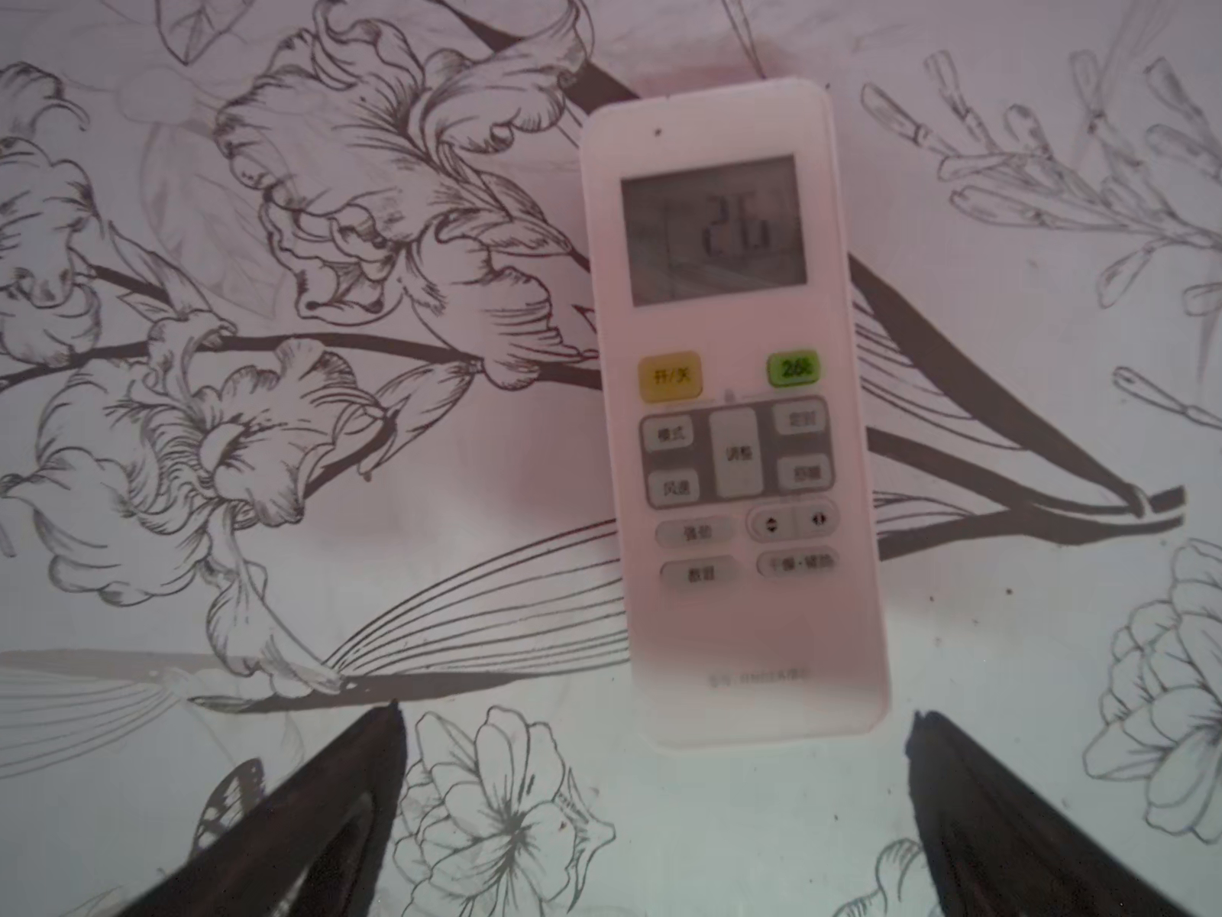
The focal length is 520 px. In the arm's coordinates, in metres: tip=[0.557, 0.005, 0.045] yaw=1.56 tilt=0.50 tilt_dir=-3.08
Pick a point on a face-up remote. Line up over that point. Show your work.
Face-up remote: at (730, 414)
Where the gripper would land: (651, 703)
Gap right in the image ≈ 0.017 m
Gap up in the image ≈ 0.058 m
Image right, in the arm's axes = (cos(yaw), sin(yaw)) = (cos(1.56), sin(1.56)) = (0.011, 1.000)
Image up, in the arm's axes = (-sin(yaw), cos(yaw)) = (-1.000, 0.011)
Move = gap right × image right + gap up × image up = 0.017 × (0.011, 1.000) + 0.058 × (-1.000, 0.011) = (-0.058, 0.018) m
Goal = tip + move = (0.557, 0.005) + (-0.058, 0.018) = (0.499, 0.023) m
Distance to move = √((-0.058)² + 0.018²) = 0.061 m
Already lined up (within 0.02 m)? 0.061 ≥ 0.02, so no
